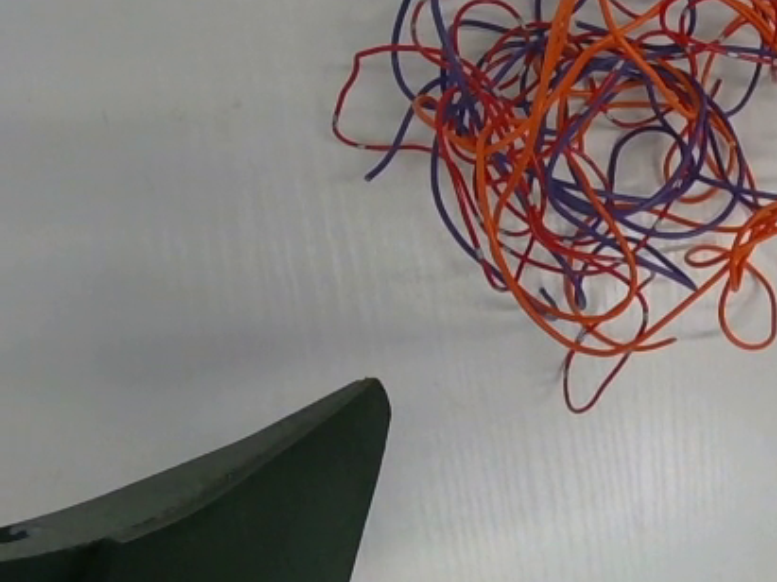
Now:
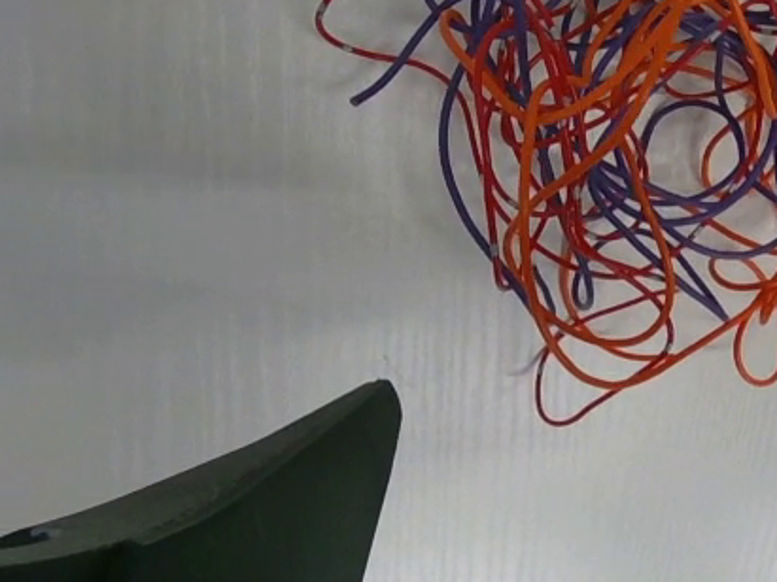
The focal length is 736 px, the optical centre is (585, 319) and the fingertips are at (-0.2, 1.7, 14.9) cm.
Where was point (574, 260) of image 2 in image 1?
[558, 264]
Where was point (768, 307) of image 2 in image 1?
[736, 272]
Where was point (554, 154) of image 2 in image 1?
[534, 190]
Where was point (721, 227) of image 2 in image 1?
[678, 219]
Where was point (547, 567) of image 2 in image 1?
[608, 551]
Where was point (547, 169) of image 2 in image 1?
[525, 200]
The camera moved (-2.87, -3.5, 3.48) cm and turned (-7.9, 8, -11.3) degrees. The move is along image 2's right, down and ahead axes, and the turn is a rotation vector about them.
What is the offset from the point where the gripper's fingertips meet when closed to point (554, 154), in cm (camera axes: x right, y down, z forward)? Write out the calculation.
Same point in image 1: (534, 190)
Lens distortion: small
Corrected for the turn = (534, 190) rotated by (7.9, -8, 11.3) degrees = (464, 61)
Disparity in y = 61 − 154 = -93 px
Pixels from centre = 61 − 319 = -258 px
Depth = (focal length × move down − pixels from centre × move ahead) / disparity = (736 × (-3.5) − (-258) × 3.48) / (-93) = (-2576 − (-897.84)) / (-93) = -1678.16 / (-93) = 18.0 cm
Right of the camera = (x − centre x) × depth / focal length = (554 − 585) × 18.0 / 736 = -0.8 cm
Down from the camera = (y − centre y) × depth / focal length = (154 − 319) × 18.0 / 736 = -4.0 cm
From the fingertips = (right, down, depth) − fingertips = (-0.8, -4.0, 18.0) − (-0.2, 1.7, 14.9) = (-0.6, -5.7, 3.1) cm
Is that point where the fingertips would close? no
